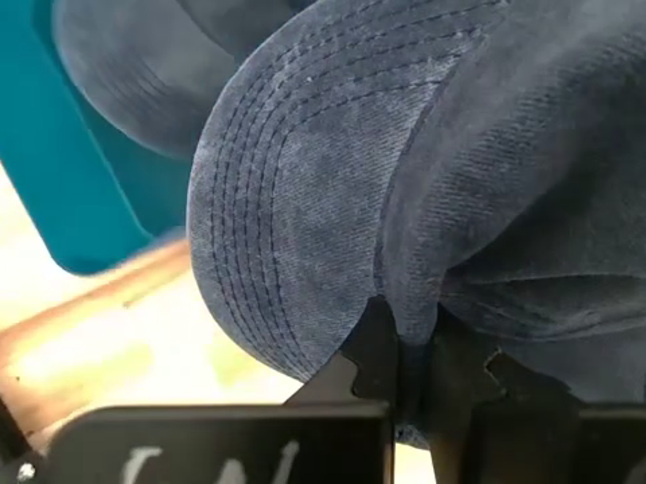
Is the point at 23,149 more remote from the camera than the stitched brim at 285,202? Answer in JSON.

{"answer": true}

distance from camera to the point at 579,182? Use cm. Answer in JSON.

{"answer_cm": 8.6}

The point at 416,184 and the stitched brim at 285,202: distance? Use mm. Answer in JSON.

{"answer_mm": 38}

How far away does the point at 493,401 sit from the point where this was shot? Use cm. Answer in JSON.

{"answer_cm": 5.8}

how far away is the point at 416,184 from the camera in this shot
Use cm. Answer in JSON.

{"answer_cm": 8.7}

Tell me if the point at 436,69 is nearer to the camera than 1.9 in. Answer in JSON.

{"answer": false}

